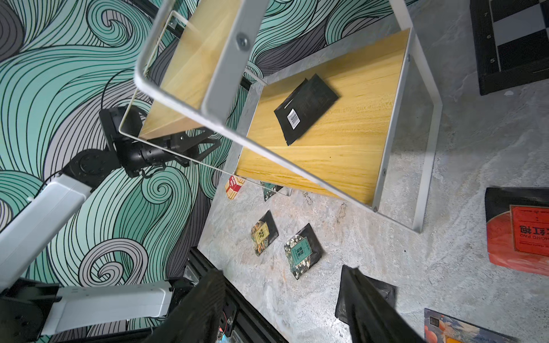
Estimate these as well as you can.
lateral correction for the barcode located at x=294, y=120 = Right.
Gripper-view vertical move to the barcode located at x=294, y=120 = Up.
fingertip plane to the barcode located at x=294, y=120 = 23.0 cm.
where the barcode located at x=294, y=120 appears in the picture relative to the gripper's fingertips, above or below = Above.
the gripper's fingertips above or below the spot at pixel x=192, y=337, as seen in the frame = Above.
